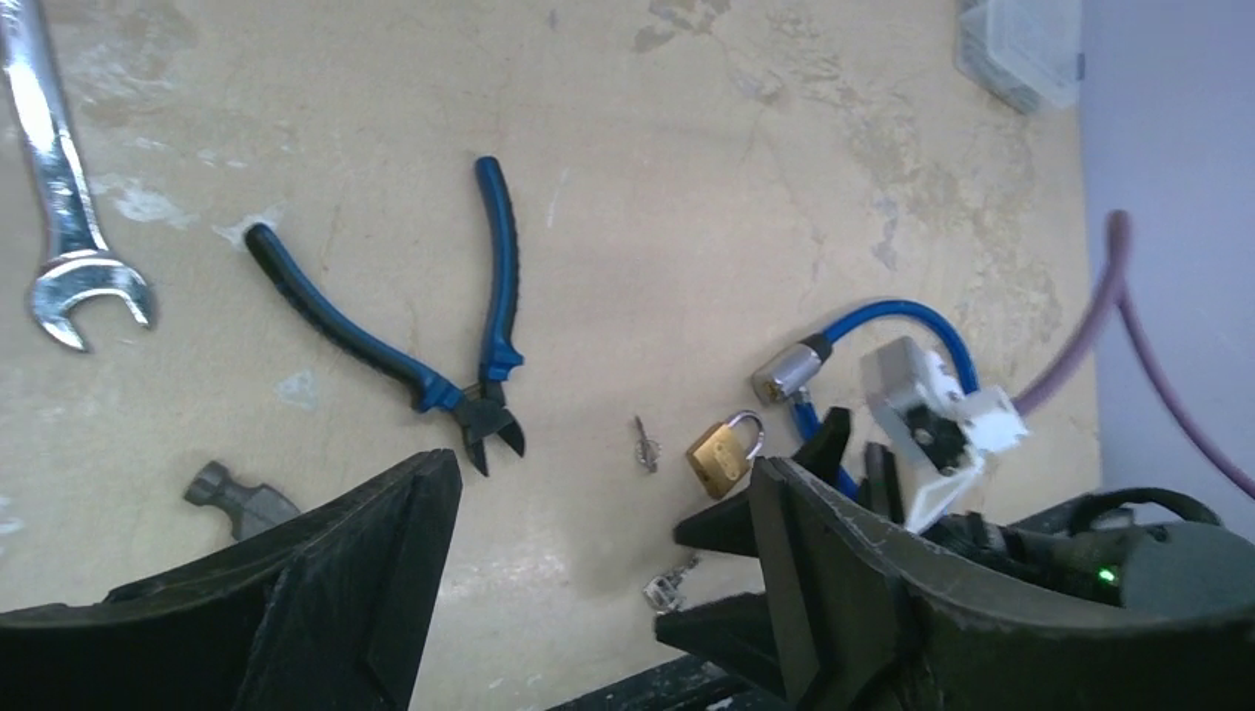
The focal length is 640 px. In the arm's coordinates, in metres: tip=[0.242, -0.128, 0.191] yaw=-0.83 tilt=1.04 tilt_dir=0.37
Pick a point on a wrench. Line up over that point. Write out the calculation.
Wrench: at (85, 273)
Where the gripper would land: (417, 439)
Gap right in the picture ≈ -0.125 m
Gap up in the picture ≈ 0.063 m
Picture right, in the arm's axes = (cos(yaw), sin(yaw)) = (cos(-0.83), sin(-0.83)) = (0.675, -0.738)
Picture up, in the arm's axes = (-sin(yaw), cos(yaw)) = (0.738, 0.675)
Move = gap right × picture right + gap up × picture up = -0.125 × (0.675, -0.738) + 0.063 × (0.738, 0.675) = (-0.038, 0.135) m
Target = tip + move = (0.242, -0.128) + (-0.038, 0.135) = (0.204, 0.007) m
Distance to move = √((-0.038)² + 0.135²) = 0.140 m
Lined up to begin with (within 0.02 m)? 0.140 ≥ 0.02, so no
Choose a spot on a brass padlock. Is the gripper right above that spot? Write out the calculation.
Brass padlock: at (721, 459)
Where the gripper would land: (417, 439)
Gap right in the picture ≈ 0.178 m
Gap up in the picture ≈ -0.015 m
Picture right, in the arm's axes = (cos(yaw), sin(yaw)) = (cos(-0.83), sin(-0.83)) = (0.675, -0.738)
Picture up, in the arm's axes = (-sin(yaw), cos(yaw)) = (0.738, 0.675)
Move = gap right × picture right + gap up × picture up = 0.178 × (0.675, -0.738) + (-0.015) × (0.738, 0.675) = (0.109, -0.141) m
Target = tip + move = (0.242, -0.128) + (0.109, -0.141) = (0.351, -0.269) m
Distance to move = √(0.109² + (-0.141)²) = 0.178 m
Lined up (within 0.02 m)? 0.178 ≥ 0.02, so no
